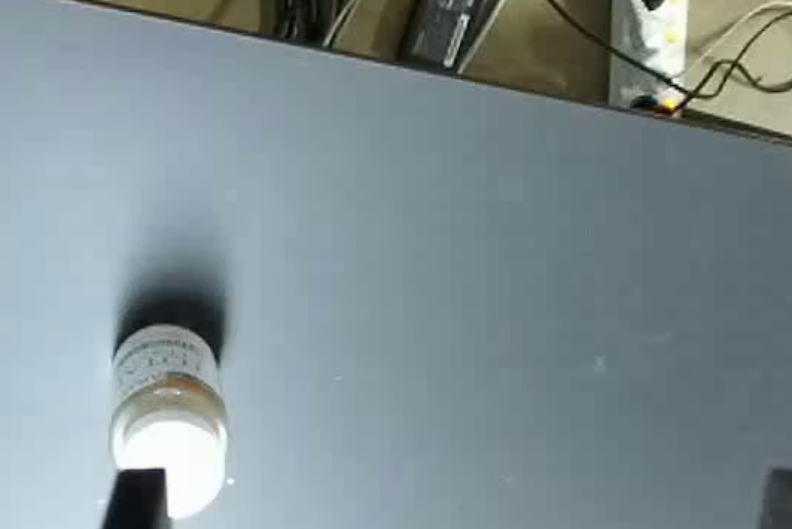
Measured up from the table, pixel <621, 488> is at 0 mm.
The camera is 491 mm above the table.
